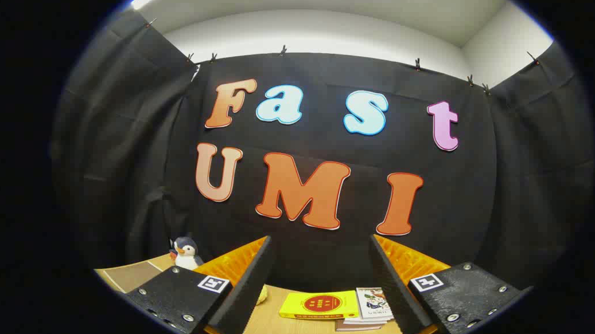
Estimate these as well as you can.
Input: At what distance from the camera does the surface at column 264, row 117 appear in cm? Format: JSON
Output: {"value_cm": 93.4}
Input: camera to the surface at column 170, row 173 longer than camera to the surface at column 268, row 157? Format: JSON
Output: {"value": true}
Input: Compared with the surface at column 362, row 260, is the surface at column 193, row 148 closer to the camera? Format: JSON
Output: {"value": false}
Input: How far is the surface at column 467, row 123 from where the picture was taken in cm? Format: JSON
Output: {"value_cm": 63.9}
